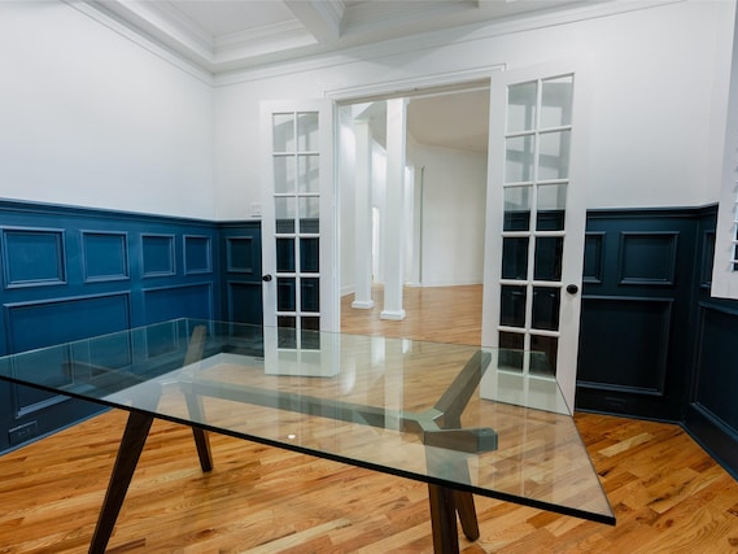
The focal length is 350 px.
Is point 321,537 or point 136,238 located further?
point 136,238

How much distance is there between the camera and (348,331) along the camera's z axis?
3.90 metres

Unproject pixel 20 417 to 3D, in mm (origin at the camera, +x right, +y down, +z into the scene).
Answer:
(-1841, 739, 1840)

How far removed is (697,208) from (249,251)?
3.06 meters

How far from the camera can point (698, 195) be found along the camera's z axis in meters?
1.97

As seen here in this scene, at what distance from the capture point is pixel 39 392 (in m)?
1.93

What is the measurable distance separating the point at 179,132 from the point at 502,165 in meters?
2.44

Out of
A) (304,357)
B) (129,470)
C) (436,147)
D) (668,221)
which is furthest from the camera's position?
(436,147)

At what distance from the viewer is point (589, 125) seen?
198 cm

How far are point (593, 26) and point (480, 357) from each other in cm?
210

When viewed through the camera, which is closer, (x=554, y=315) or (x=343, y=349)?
(x=343, y=349)

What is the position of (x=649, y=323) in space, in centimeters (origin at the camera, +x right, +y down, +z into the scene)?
(170, 28, 212)

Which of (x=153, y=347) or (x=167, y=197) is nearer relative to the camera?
(x=153, y=347)

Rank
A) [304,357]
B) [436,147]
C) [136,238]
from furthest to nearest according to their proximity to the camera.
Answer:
1. [436,147]
2. [136,238]
3. [304,357]

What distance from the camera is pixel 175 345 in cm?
163

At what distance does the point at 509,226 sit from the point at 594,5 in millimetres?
1332

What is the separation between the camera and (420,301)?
5857 millimetres

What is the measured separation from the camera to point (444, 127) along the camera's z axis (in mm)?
6159

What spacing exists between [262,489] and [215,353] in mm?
623

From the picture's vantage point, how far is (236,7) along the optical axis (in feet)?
7.68

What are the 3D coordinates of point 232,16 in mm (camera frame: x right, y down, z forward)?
(-952, -1821, 2439)

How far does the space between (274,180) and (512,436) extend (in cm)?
244

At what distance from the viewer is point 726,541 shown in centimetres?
125
